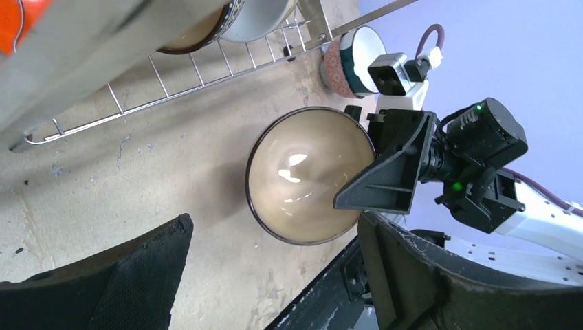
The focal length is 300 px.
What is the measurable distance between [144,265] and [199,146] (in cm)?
21.2

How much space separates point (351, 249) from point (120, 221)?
40.9 centimetres

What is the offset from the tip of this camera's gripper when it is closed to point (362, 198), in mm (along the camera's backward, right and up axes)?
(-126, 70, -3)

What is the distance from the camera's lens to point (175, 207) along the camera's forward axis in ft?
0.891

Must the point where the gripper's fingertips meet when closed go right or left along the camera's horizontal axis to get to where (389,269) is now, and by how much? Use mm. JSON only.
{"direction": "right", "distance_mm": 45}

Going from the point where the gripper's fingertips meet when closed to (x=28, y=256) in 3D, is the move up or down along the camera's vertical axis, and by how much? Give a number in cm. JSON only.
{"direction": "down", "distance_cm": 3.1}

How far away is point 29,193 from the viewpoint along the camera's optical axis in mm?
188

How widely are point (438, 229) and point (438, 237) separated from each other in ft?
1.014

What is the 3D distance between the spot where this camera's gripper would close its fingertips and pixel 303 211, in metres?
0.152

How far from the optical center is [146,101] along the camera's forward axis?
259 mm

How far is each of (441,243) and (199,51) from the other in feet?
1.537

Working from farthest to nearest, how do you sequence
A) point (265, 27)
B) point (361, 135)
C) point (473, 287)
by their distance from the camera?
1. point (361, 135)
2. point (265, 27)
3. point (473, 287)

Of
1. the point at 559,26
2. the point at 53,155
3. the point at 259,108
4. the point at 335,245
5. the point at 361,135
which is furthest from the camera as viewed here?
the point at 559,26

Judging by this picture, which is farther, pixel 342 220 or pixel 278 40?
pixel 278 40

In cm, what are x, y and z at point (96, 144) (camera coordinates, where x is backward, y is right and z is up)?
(-22.3, -15.2, 1.8)

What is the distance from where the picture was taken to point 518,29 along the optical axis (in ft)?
1.989

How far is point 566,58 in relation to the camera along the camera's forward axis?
1.892 feet

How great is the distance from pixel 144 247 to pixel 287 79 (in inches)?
14.95

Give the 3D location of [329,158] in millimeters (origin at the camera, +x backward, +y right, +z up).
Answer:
(-309, 35, 10)

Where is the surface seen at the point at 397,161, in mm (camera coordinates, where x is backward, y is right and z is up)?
(-282, 97, 6)

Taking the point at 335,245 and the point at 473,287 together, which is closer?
the point at 473,287

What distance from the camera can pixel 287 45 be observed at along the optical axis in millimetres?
427

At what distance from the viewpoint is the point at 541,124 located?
0.616 m

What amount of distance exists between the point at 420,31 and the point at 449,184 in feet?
1.613

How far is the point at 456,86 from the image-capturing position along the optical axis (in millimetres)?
685

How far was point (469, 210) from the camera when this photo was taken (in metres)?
0.354

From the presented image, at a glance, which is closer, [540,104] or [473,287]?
[473,287]
